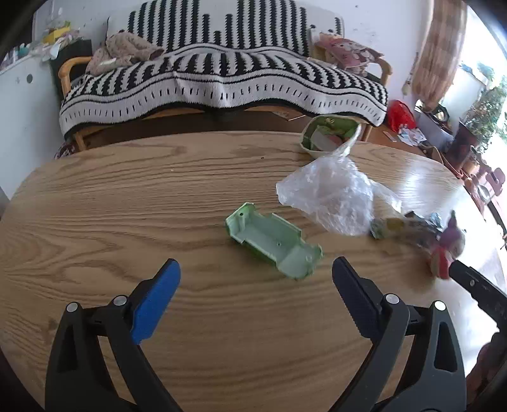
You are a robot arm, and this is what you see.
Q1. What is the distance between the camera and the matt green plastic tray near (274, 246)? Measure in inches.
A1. 5.9 in

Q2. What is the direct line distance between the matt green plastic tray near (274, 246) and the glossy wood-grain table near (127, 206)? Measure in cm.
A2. 16.1 cm

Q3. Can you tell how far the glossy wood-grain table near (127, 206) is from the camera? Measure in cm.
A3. 18.0 cm

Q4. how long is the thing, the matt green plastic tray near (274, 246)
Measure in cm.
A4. 8.0 cm

